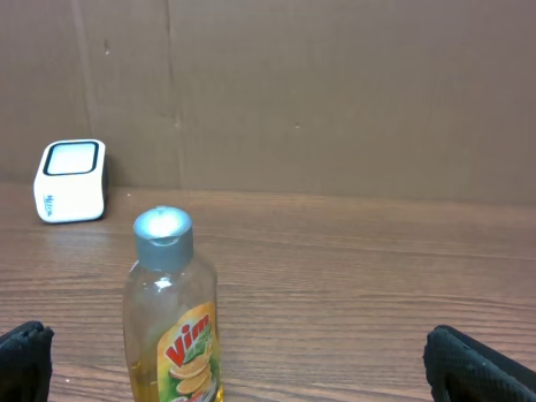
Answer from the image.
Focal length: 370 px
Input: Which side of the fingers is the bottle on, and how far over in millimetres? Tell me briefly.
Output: 42 mm left, more or less.
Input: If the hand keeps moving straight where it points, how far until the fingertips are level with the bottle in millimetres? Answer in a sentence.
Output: I'd say 92 mm.
